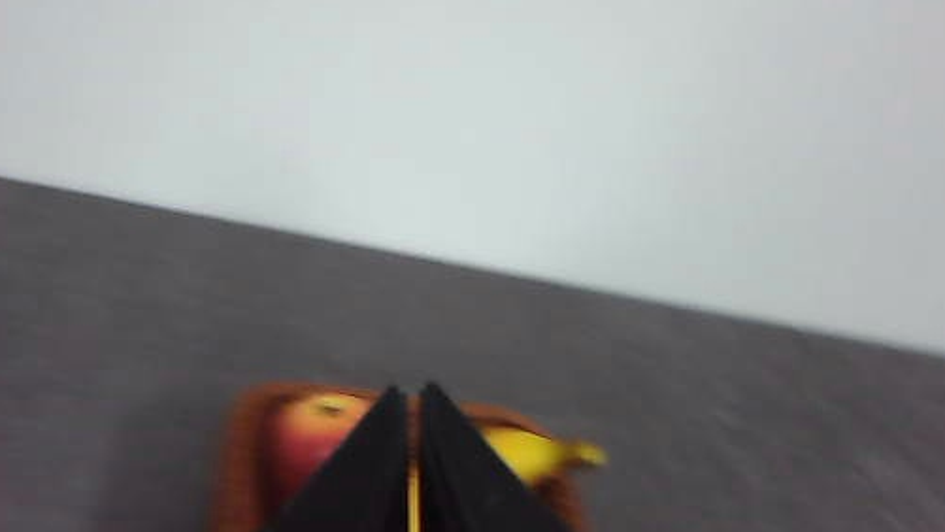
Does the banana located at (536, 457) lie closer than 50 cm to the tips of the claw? yep
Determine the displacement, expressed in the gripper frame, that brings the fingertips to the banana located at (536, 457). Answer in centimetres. 7.0 cm right, 24.0 cm down, 30.8 cm forward
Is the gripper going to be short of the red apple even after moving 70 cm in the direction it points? nope
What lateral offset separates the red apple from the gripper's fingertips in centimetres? 5.7 cm left
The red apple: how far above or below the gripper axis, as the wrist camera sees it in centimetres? 20.2 cm down
